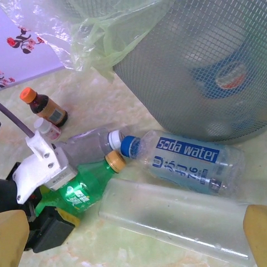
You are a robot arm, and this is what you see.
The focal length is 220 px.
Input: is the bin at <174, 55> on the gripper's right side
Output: yes
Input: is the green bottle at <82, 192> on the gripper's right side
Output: no
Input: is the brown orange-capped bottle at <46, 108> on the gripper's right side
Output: no
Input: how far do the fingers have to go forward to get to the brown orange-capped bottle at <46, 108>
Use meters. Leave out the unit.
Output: 0.346
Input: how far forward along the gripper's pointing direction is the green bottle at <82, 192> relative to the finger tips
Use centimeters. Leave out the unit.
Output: 16.9
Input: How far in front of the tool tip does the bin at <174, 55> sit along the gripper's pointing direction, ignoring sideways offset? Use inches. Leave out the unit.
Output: 3.9
